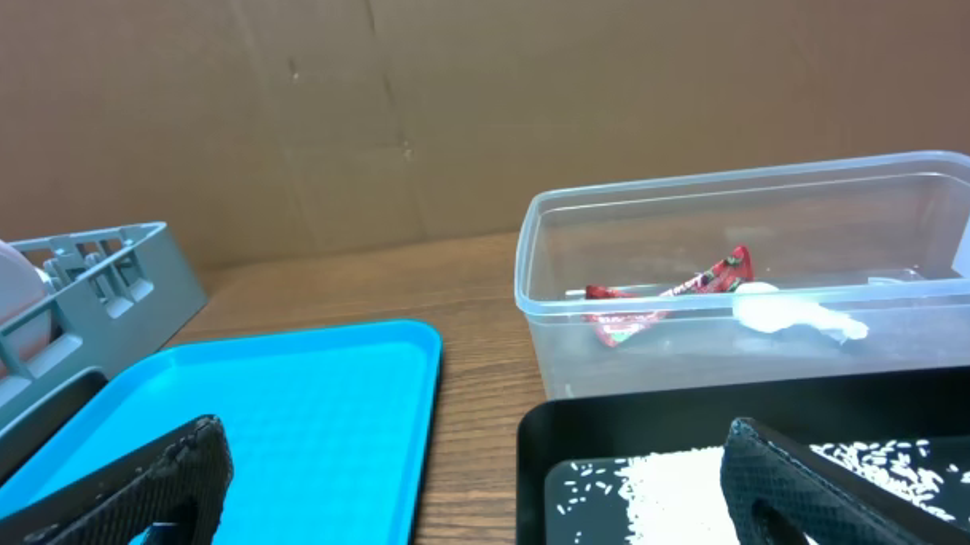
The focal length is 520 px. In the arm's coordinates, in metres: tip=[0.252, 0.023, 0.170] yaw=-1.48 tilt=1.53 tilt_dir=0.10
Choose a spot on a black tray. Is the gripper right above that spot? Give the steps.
Black tray: at (929, 402)
Going straight down, the gripper lands: below the image
Gap right in the image ≈ 0.220 m
Gap up in the image ≈ 0.143 m
Image right, in the arm's axes = (cos(yaw), sin(yaw)) = (cos(-1.48), sin(-1.48)) = (0.091, -0.996)
Image up, in the arm's axes = (-sin(yaw), cos(yaw)) = (0.996, 0.091)
Move = gap right · image right + gap up · image up = 0.220 · (0.091, -0.996) + 0.143 · (0.996, 0.091) = (0.162, -0.206) m
Target = tip + move = (0.252, 0.023) + (0.162, -0.206) = (0.414, -0.183) m
Length of the move = √(0.162² + (-0.206)²) = 0.262 m
Lined up (within 0.02 m)? 0.262 ≥ 0.02, so no
